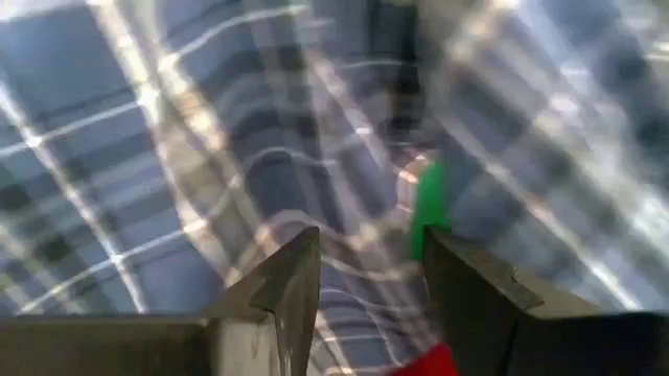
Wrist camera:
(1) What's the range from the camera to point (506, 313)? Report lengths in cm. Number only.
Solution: 6.2
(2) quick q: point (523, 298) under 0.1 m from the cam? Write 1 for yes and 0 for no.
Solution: 1
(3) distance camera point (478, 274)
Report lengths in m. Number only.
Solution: 0.071
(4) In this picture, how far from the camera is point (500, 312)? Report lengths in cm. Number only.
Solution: 6.4
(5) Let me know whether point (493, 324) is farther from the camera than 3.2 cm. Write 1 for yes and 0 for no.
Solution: 1
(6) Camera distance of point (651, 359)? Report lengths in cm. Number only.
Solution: 3.7
